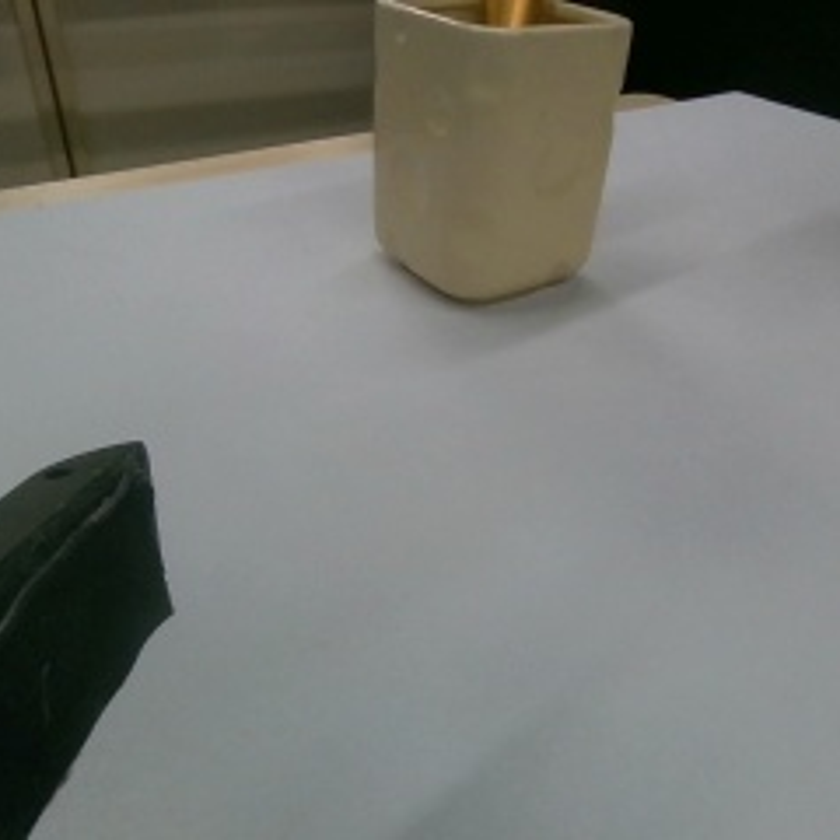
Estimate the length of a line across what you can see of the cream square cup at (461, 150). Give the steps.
True size ≈ 9.7 cm
Edge pixels: (376, 150), (610, 150)
Size in pixels = 610 - 376 = 234 px
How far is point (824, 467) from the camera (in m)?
0.25
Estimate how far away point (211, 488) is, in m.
0.23
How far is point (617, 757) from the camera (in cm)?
16.3
